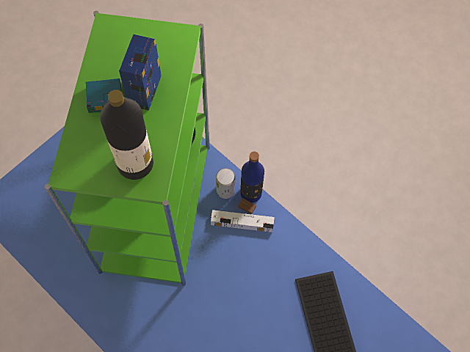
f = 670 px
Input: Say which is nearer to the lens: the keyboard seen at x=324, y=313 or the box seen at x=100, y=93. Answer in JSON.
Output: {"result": "box"}
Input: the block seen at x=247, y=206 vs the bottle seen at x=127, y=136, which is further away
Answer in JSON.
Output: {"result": "block"}
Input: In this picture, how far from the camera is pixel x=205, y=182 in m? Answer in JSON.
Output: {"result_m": 2.39}
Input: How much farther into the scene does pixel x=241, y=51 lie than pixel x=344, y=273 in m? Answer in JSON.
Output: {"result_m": 1.46}
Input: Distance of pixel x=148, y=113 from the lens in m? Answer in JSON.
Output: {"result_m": 1.67}
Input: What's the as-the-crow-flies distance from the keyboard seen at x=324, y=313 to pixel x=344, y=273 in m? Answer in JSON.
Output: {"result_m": 0.16}
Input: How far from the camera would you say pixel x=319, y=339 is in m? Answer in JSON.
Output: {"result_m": 2.15}
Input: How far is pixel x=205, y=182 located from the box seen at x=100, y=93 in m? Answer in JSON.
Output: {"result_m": 0.79}
